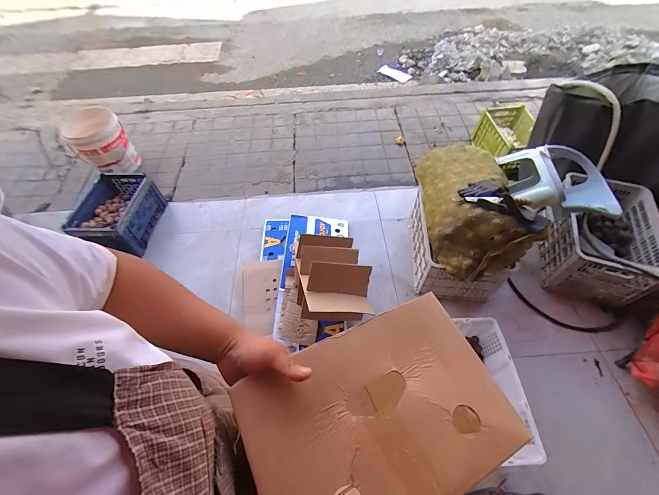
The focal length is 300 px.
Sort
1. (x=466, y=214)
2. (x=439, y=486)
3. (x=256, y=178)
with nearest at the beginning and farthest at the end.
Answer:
(x=439, y=486)
(x=466, y=214)
(x=256, y=178)

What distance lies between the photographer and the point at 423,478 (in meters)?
0.324

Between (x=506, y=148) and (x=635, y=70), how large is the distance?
28.03 inches

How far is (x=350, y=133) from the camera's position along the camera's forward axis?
2.414 m

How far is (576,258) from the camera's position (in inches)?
52.79

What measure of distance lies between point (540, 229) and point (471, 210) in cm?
22.9

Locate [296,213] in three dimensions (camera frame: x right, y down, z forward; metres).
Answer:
(-0.217, -0.222, 1.943)

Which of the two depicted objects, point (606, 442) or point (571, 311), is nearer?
point (606, 442)

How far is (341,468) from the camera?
0.318 m

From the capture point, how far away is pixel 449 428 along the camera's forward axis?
358 millimetres

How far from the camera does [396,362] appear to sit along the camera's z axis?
0.394m

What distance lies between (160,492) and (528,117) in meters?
2.654

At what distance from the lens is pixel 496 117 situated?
2.148 m

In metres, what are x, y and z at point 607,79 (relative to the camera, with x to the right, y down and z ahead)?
(1.609, -0.970, 1.713)

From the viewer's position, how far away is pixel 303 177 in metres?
2.250

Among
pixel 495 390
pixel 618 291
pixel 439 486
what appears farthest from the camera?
pixel 618 291

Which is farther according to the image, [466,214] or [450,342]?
[466,214]

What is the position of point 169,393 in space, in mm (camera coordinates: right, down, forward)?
(-123, 113, 229)

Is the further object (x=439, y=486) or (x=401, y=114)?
(x=401, y=114)

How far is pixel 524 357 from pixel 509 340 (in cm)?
9.3

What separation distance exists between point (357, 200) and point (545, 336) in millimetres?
1259

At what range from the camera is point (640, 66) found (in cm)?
165.4

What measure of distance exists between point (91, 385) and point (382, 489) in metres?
0.293
